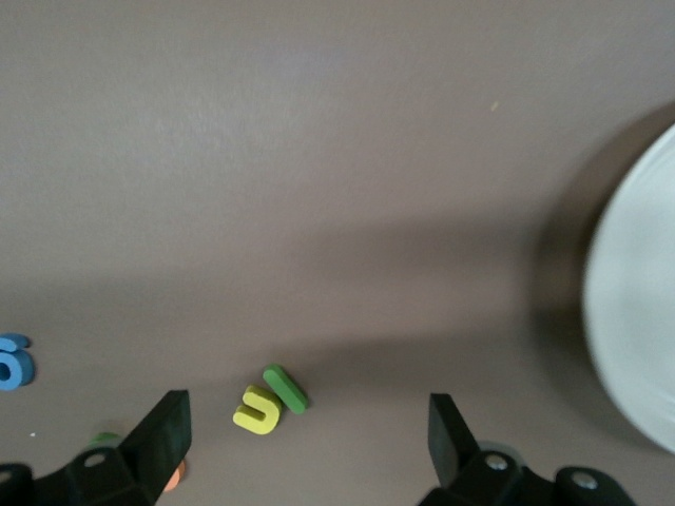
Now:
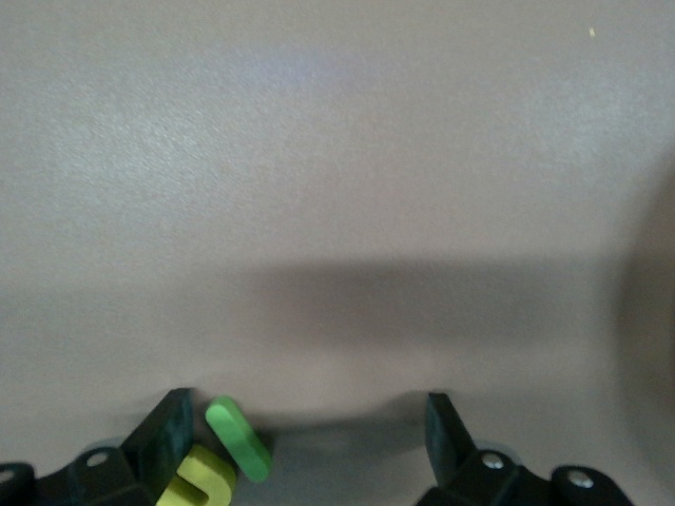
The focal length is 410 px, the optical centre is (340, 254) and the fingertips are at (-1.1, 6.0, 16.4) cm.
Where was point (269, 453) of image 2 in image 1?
[305, 397]
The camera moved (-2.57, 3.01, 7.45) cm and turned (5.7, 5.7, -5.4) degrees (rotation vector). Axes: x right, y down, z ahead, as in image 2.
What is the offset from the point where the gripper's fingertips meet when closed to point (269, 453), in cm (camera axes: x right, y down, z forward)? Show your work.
Same point in image 1: (305, 397)
Lens distortion: small
With the camera's turn undone = (305, 397) rotated by (-5.7, -5.7, 5.4) degrees = (245, 441)
Shift in x = 245 - 269 = -24 px
Pixels from centre = 245 - 340 = -95 px
Depth = (focal length × move right - pixels from centre × move ahead) / shift = (410 × (-2.57) - (-95) × 7.45) / (-24) = (-1053.7 - (-707.75)) / (-24) = -345.95 / (-24) = 14.4 cm
Right of the camera = (x - centre x) × depth / focal length = (269 - 340) × 14.4 / 410 = -2.5 cm
Down from the camera = (y - centre y) × depth / focal length = (453 - 254) × 14.4 / 410 = 7.0 cm
Offset = (right, down, depth) - fingertips = (-2.5, 7.0, 14.4) - (-1.1, 6.0, 16.4) = (-1.4, 1.0, -2.0) cm
Would the fingertips close on that exact spot? yes
